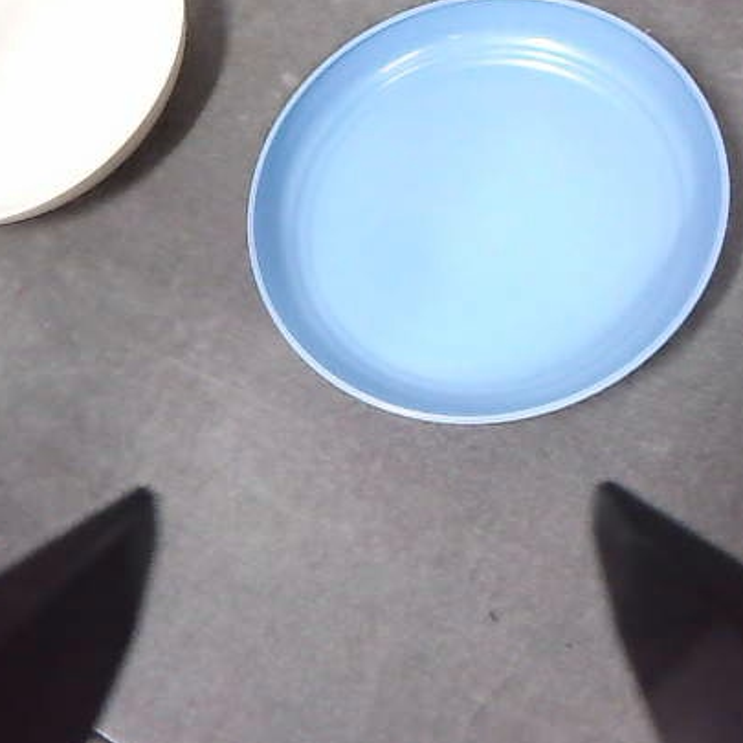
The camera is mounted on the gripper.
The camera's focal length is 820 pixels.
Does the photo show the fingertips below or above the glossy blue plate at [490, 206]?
below
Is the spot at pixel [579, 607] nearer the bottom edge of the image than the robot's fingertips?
yes
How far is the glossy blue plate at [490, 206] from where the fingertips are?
~10.4 in
